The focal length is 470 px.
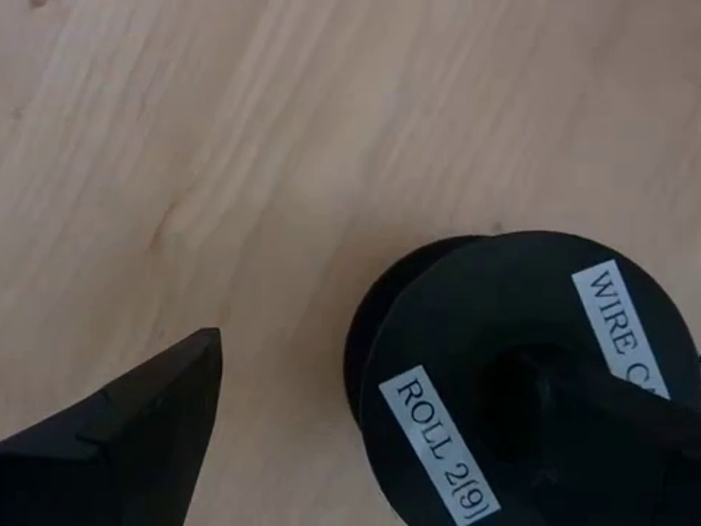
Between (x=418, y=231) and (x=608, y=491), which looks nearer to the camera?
(x=608, y=491)

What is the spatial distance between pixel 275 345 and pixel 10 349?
0.216 ft

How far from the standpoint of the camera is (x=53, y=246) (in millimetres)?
110

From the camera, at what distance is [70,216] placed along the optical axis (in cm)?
11.0

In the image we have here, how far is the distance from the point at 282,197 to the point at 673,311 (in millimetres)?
86

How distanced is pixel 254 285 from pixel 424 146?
0.054m

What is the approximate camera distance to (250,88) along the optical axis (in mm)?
113

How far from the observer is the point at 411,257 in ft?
0.370

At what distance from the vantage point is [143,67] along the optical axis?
110mm

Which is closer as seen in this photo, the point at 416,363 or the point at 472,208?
the point at 416,363

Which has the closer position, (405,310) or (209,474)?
(405,310)

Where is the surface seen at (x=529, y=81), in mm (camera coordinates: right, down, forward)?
(44, -45, 120)

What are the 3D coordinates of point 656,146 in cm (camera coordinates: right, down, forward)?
(7.6, -2.9, 12.4)

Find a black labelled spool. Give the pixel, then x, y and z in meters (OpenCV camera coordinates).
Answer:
[454,329], at (0.019, 0.013, 0.091)

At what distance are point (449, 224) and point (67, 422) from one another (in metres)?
0.092

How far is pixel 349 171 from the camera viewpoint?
4.59 inches

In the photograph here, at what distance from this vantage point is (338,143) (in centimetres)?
11.6

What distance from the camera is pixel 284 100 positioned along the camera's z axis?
0.375 feet
